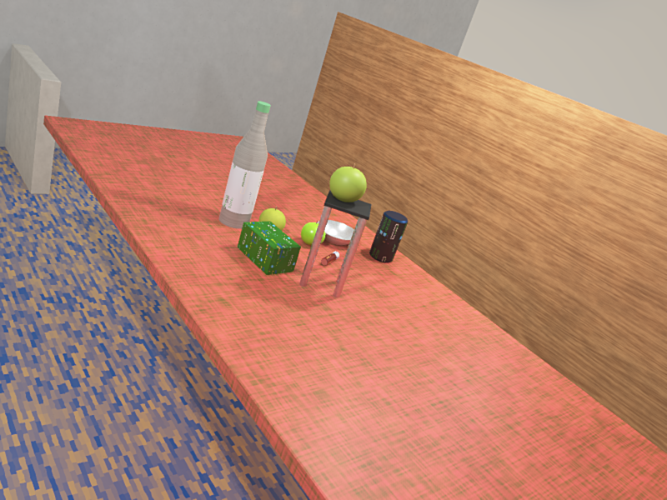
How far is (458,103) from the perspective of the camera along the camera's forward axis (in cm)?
169.3

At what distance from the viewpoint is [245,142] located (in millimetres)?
1291

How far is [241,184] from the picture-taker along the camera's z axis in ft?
4.319

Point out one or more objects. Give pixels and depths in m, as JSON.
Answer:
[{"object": "box", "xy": [268, 247], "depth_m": 1.189}, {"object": "can", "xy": [388, 237], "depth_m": 1.418}, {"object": "bowl", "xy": [338, 232], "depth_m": 1.515}, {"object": "bottle", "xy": [246, 172], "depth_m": 1.305}]

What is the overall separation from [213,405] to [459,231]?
992 mm

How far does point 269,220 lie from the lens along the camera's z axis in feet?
4.455

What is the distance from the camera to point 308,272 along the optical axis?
46.97 inches

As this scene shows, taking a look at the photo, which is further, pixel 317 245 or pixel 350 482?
pixel 317 245

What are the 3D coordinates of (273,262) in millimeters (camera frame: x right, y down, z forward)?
(-128, 27, 1195)

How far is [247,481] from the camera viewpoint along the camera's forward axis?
1.657 meters

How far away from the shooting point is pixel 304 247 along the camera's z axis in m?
1.385

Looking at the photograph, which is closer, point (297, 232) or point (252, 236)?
point (252, 236)

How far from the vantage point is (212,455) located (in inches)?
67.04

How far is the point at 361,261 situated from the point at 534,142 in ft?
1.877

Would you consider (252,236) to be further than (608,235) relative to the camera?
No

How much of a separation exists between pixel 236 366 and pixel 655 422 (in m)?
1.013

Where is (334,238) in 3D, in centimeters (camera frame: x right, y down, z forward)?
(0.3, -2.8, 142.3)

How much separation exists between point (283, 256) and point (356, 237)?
167 mm
